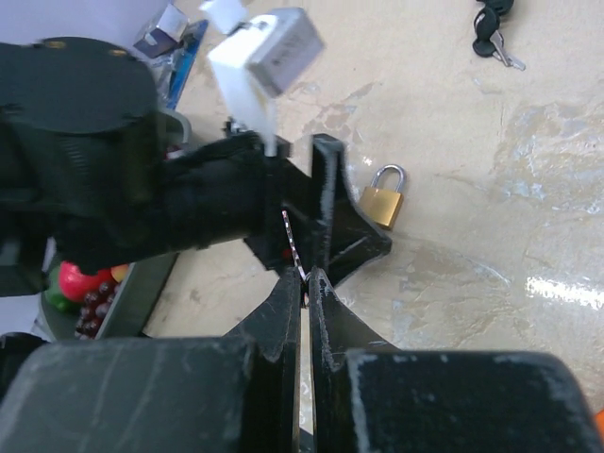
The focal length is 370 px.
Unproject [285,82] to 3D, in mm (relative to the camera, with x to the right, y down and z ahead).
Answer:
(-13, -79, 194)

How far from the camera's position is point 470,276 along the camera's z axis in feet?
0.893

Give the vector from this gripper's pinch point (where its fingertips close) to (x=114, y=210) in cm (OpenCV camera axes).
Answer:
(-8.7, -2.8, 1.9)

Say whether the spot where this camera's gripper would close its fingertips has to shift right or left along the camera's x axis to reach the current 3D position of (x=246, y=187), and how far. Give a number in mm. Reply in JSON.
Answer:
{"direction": "left", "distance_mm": 36}

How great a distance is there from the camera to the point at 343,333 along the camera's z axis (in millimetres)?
83

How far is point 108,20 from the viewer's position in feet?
2.394

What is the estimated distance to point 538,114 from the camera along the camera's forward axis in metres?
0.278

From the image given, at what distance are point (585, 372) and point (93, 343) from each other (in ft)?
0.885

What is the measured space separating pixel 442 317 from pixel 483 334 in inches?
1.20

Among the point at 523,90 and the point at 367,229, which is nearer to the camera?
the point at 367,229

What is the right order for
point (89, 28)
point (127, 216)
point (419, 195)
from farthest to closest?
point (89, 28) > point (419, 195) > point (127, 216)

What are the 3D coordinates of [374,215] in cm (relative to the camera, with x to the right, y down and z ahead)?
(5.6, -1.4, 32.3)

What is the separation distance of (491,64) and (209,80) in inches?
17.19

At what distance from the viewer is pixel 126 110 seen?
0.136 metres

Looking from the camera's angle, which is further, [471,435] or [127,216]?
[127,216]

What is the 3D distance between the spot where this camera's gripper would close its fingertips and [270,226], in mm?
85

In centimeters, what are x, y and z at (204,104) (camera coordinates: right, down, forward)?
(-16.5, -20.1, 58.0)

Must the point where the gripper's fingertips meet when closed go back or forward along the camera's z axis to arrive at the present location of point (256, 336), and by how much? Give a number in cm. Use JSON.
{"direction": "back", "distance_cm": 6.9}

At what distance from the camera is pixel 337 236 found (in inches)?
9.59

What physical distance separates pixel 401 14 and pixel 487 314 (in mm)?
319

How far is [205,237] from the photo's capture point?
219 mm

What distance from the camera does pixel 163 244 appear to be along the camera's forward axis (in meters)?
0.207

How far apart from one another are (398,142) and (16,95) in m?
0.288

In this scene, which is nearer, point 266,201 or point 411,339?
point 266,201

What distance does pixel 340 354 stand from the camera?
0.069 m

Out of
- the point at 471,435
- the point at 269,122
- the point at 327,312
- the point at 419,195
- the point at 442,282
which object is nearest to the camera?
the point at 471,435

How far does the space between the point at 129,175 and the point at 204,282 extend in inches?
12.26
